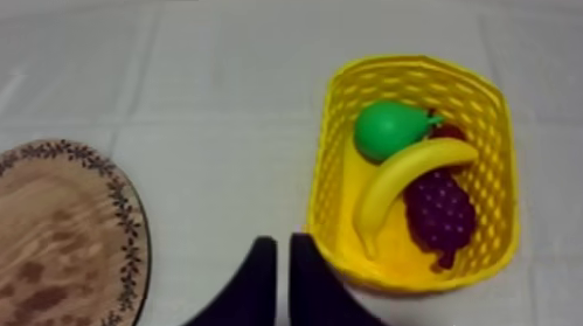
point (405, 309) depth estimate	42.0 cm
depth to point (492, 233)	39.1 cm
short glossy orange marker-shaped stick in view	NO
